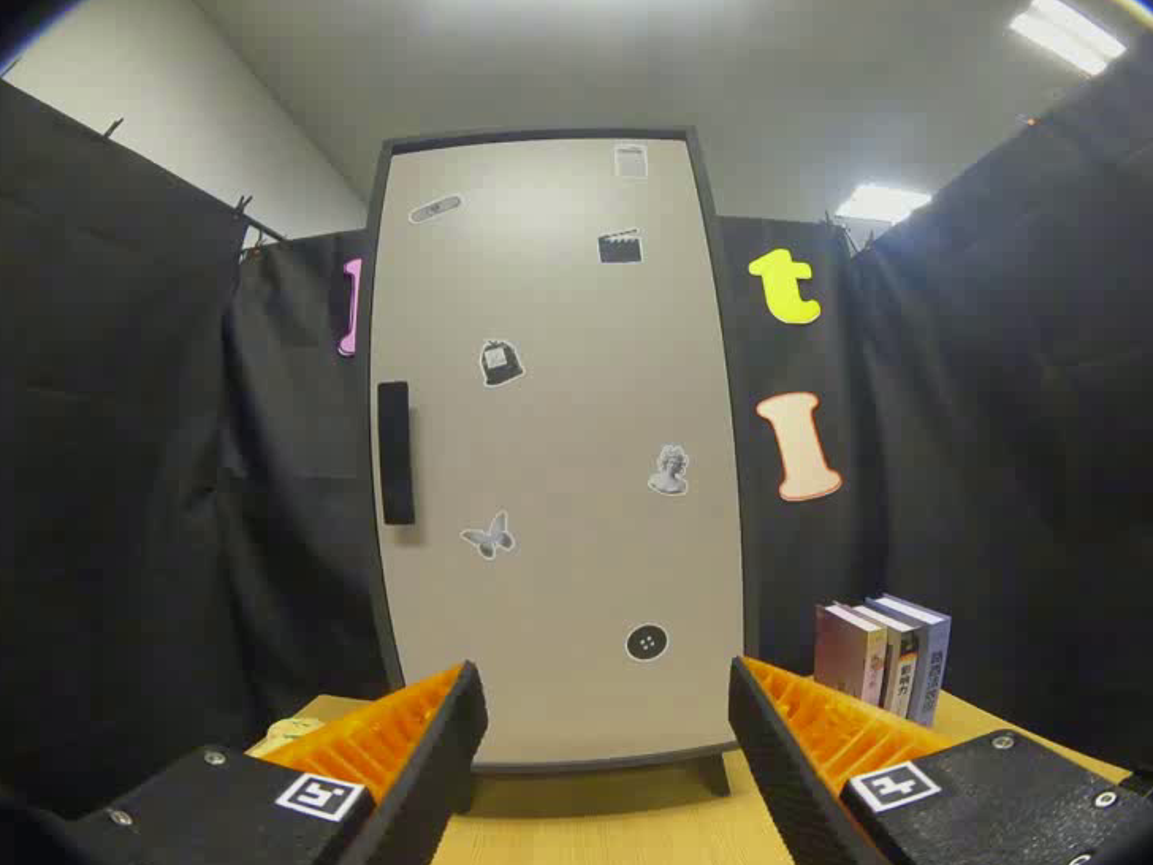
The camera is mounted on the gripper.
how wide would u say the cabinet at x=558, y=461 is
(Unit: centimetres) Probably around 31.8cm.
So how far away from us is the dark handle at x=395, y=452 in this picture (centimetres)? Close to 41.2cm.
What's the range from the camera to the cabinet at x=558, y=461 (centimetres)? It's about 44.4cm away.
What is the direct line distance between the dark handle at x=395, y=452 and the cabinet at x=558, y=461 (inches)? Close to 5.5in.
